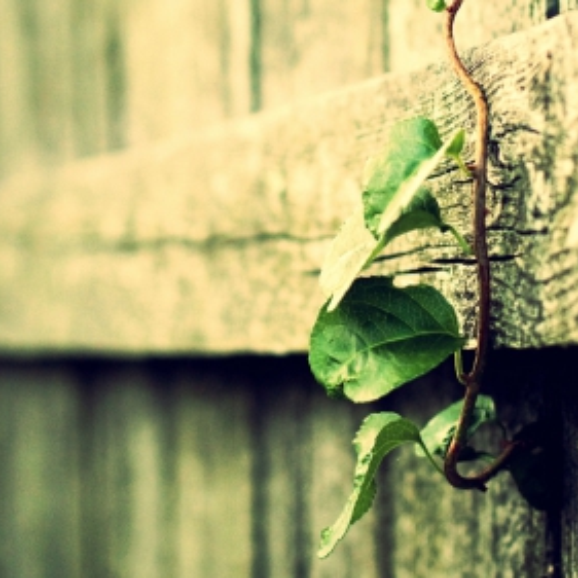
[request] check: width of the green leaf at (381, 338) < 7.9 cm? Write 1 for yes and 0 for no.
[reply] 1
[request] From this vantage point, how far off is the green leaf at (381, 338)? A rough figure will do.
[reply] 46 cm
